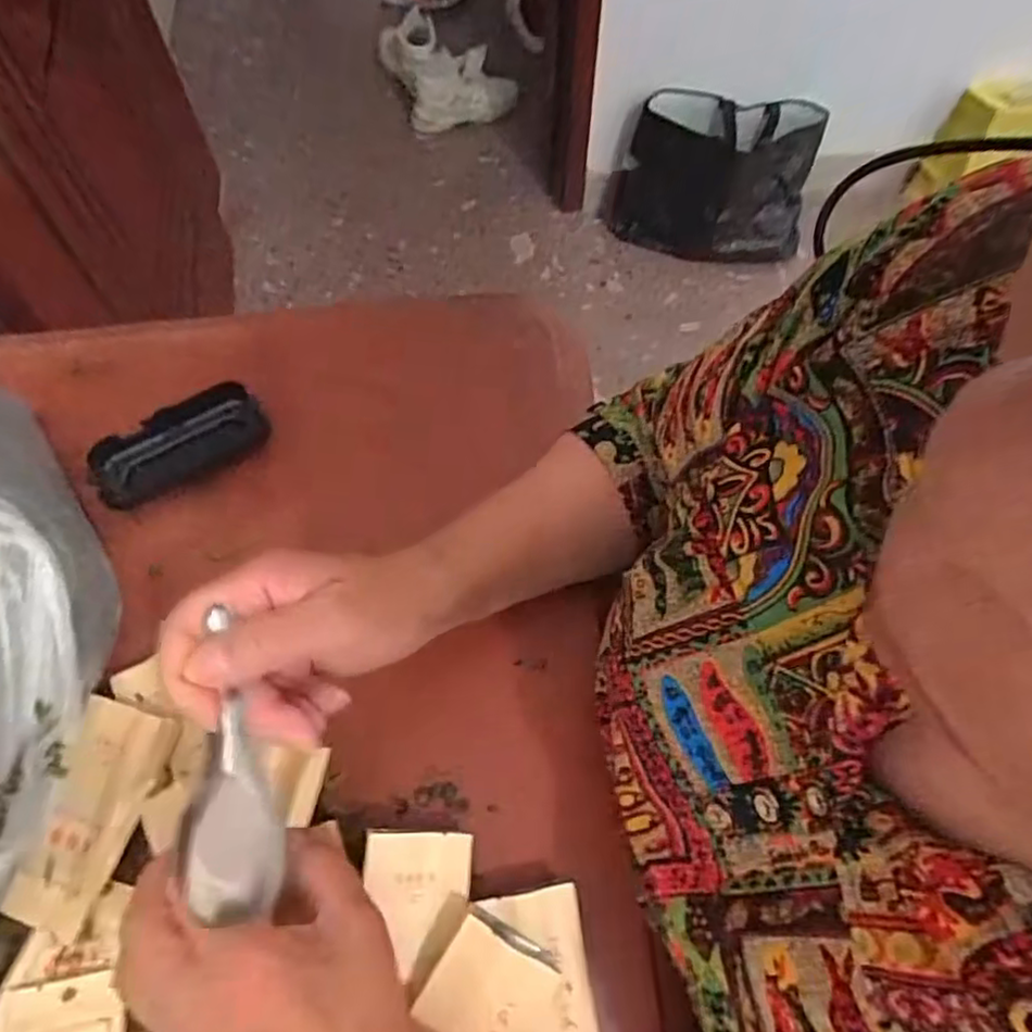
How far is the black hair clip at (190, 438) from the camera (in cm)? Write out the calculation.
Endpoints: (94, 488), (261, 405)
True size ≈ 12.3 cm
Size in the image = sqrt((261 - 94)^2 + (488 - 405)^2) = 186 px
Focal length ≈ 730 px
Distance = focal length * true size / size in the image = 730 * 12.3 / 186 = 48.3 cm
